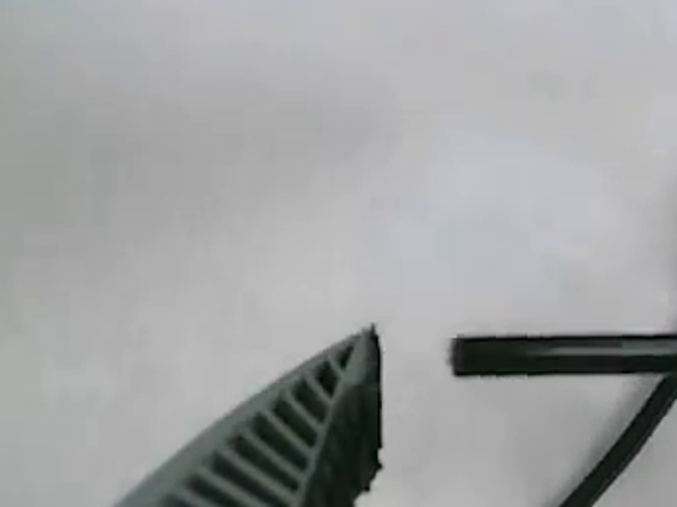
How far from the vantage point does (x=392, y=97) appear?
222 millimetres

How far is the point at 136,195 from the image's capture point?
219 millimetres

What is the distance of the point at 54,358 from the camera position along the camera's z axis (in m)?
0.21

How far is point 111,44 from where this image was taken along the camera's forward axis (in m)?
0.22

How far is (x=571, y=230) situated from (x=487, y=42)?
5.3cm

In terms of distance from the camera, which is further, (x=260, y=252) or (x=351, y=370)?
(x=260, y=252)

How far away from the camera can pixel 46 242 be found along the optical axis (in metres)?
0.22

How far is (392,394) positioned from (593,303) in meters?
0.05

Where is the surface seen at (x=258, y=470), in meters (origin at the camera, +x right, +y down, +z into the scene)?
(-0.009, 0.024, 0.101)

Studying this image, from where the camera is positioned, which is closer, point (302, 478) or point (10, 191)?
point (302, 478)

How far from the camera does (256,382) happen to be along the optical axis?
0.21 m

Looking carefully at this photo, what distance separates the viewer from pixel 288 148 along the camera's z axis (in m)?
0.22

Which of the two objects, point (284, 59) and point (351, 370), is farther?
point (284, 59)

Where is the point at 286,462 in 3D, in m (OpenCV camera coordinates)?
(-0.006, 0.023, 0.102)

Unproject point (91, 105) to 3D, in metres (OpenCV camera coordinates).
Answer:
(-0.060, -0.036, 0.222)

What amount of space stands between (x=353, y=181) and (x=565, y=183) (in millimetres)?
54

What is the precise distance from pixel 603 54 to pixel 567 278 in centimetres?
6.0

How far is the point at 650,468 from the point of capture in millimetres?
212

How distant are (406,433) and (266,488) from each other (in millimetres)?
117

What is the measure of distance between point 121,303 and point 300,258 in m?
0.04

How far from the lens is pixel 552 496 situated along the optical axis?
21.1 cm
